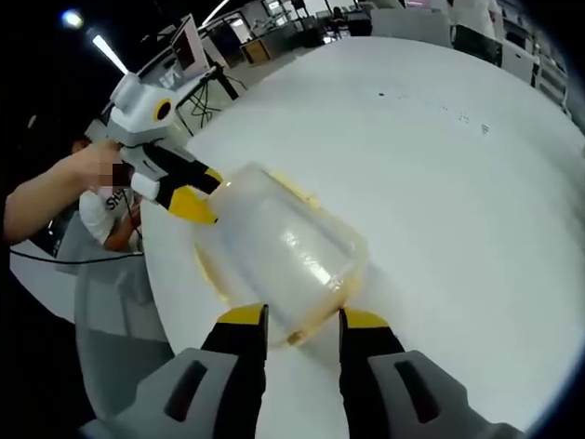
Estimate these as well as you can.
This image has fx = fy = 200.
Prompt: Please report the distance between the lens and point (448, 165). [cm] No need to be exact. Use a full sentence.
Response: Point (448, 165) appears at a camera distance of 19 cm.

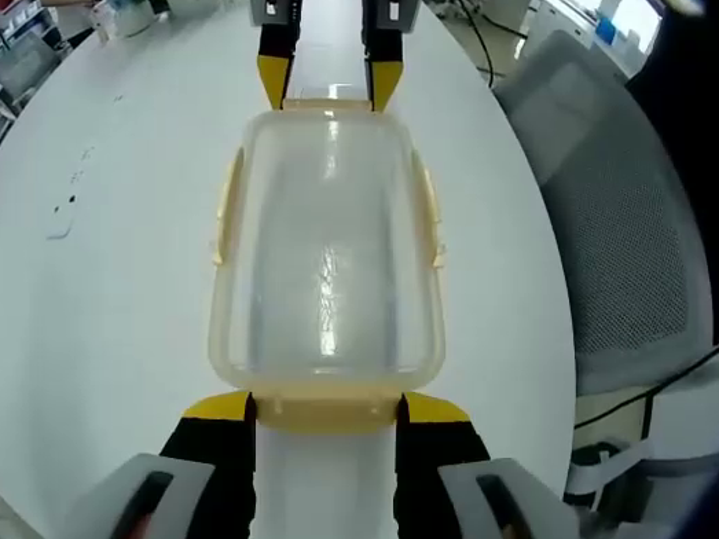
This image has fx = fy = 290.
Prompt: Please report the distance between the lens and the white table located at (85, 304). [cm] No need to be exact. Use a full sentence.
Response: The white table located at (85, 304) appears at a camera distance of 19 cm.

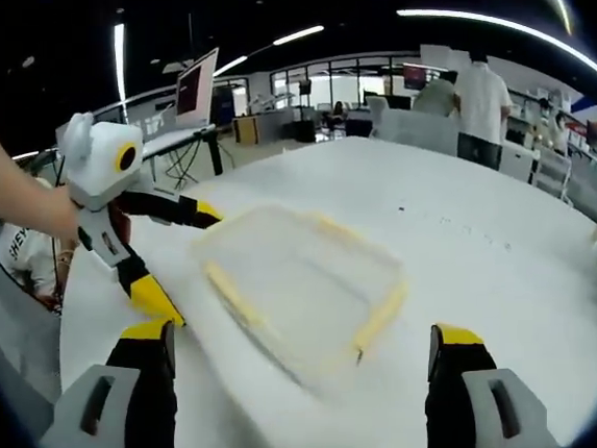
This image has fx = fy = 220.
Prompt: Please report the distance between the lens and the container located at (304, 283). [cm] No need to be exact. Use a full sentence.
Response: The container located at (304, 283) appears at a camera distance of 24 cm.

